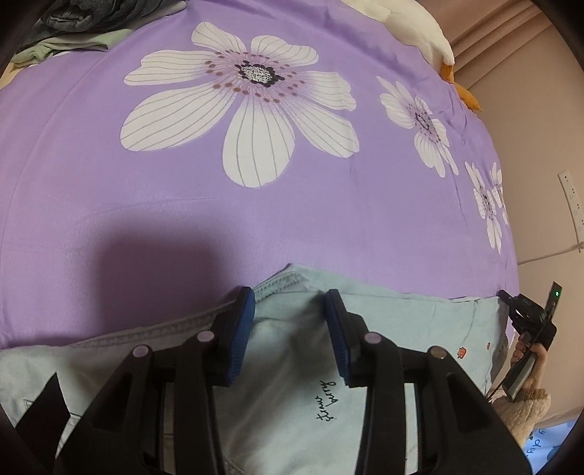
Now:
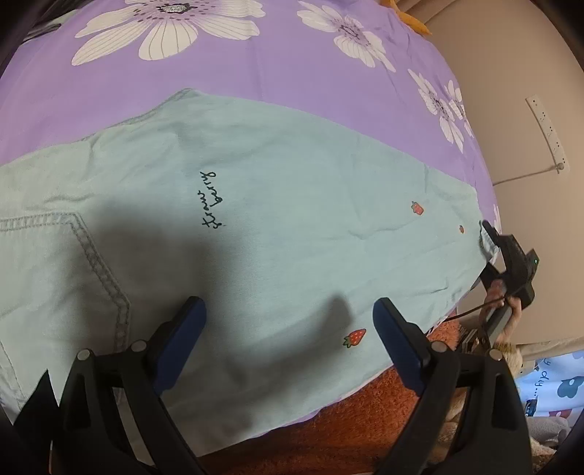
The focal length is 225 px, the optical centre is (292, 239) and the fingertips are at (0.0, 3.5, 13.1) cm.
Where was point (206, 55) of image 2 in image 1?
[306, 178]
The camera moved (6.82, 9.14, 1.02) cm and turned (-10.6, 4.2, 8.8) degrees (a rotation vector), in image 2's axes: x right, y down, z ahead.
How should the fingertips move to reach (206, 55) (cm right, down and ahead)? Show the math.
Match in image 1: (306, 178)
Lens distortion: too large to triangulate
Depth ≈ 13.0 cm
Right of the camera ≈ -7.3 cm
Down from the camera ≈ -15.3 cm
From the fingertips = (right, down, depth) - fingertips = (-7.3, -15.3, 13.0) - (0.0, 3.5, 13.1) = (-7.3, -18.8, -0.1) cm
Would the fingertips close on that exact spot? no
